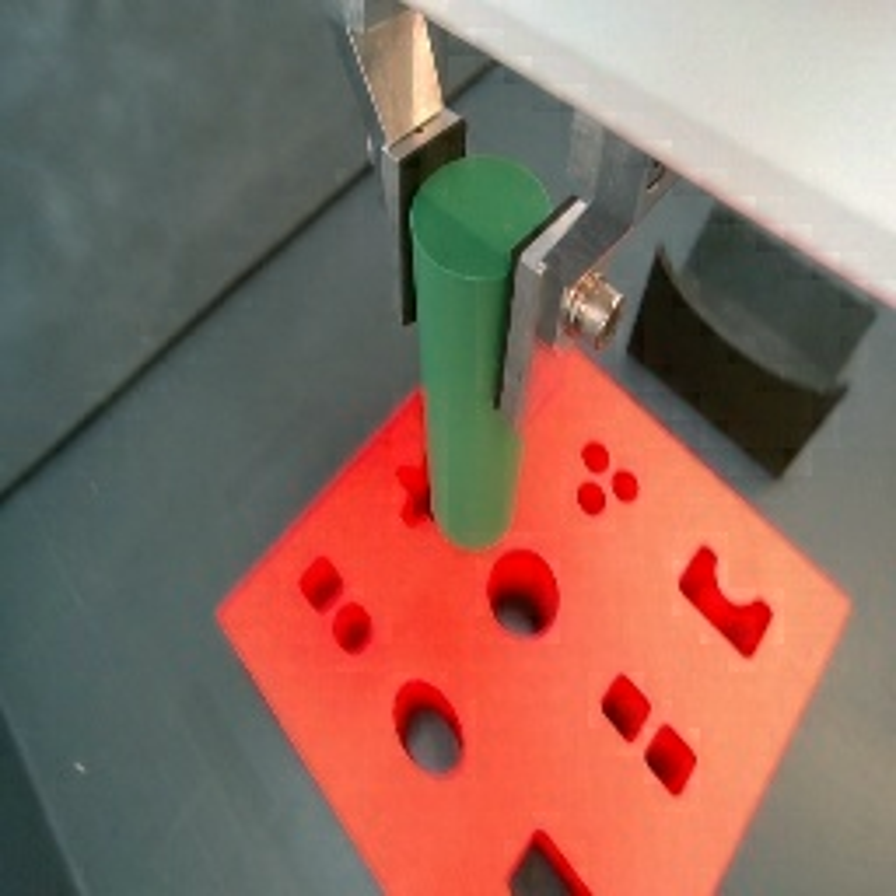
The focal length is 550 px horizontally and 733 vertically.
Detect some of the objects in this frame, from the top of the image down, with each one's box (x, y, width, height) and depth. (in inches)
1. black curved block: [630, 210, 245, 266], 15.2 in
2. red board with holes: [220, 354, 627, 542], 10.8 in

